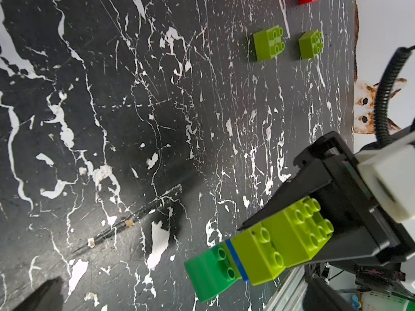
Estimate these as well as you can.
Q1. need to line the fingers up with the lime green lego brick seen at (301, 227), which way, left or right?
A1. right

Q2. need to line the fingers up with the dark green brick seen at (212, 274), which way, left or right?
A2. right

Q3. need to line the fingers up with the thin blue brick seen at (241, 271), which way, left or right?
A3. right

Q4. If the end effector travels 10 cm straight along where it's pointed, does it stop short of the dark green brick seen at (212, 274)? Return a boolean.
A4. false

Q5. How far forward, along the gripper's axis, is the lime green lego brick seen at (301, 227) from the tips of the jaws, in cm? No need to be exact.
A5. 6

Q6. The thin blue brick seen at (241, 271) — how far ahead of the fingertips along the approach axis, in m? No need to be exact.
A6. 0.06

